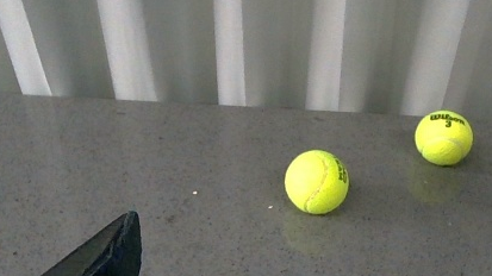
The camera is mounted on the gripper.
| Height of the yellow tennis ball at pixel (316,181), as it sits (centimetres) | 6.5 |
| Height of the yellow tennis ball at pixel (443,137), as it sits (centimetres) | 6.7 |
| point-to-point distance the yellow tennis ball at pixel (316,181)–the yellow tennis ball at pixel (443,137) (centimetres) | 18.7 |
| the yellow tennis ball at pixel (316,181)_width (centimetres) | 6.5 |
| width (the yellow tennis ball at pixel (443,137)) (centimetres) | 6.7 |
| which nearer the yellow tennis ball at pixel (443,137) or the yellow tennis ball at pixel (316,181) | yellow tennis ball at pixel (316,181) |
